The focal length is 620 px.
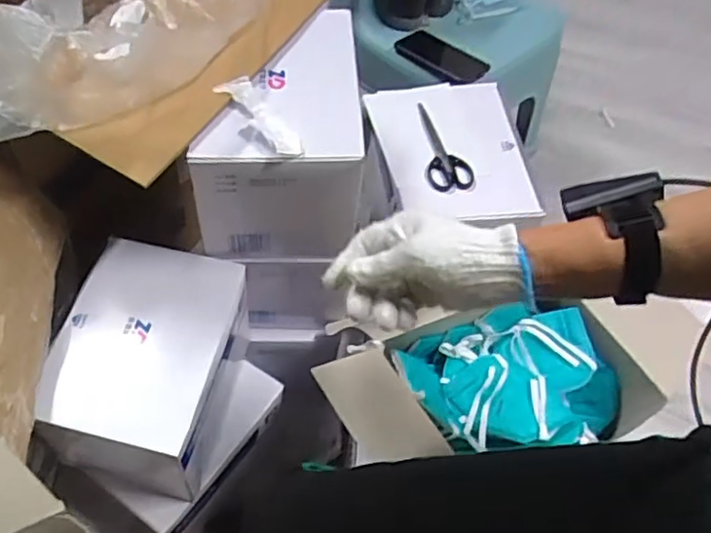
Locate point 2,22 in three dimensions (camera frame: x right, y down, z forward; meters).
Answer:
(-0.339, -0.234, 0.574)

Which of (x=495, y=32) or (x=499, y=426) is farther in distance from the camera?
(x=495, y=32)

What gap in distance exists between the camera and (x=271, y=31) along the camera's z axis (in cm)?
79.1

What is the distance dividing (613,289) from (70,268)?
2.167ft

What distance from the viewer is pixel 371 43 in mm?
1183

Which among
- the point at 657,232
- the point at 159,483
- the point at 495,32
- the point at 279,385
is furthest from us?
the point at 495,32

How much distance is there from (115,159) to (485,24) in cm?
91.3

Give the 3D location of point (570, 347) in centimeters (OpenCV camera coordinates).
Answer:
(26.3, 10.3, 81.7)

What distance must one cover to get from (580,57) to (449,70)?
0.78m

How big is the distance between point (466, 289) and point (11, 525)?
381 millimetres

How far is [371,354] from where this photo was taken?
72.4 centimetres

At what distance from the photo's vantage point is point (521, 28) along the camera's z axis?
1.30 metres

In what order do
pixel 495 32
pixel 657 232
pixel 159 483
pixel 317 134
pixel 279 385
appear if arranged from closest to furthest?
pixel 657 232
pixel 317 134
pixel 159 483
pixel 279 385
pixel 495 32

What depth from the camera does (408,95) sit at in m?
1.05

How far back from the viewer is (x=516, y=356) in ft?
2.72

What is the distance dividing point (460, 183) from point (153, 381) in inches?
20.56

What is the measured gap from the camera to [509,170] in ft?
3.22

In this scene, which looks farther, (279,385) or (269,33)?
(279,385)

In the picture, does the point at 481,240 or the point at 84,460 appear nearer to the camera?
the point at 481,240

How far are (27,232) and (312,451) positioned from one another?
58.5 centimetres

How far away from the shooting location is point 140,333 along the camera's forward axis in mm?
724

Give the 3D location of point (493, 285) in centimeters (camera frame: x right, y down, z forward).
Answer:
(10.3, 1.6, 49.9)

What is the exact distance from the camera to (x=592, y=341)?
2.695 feet
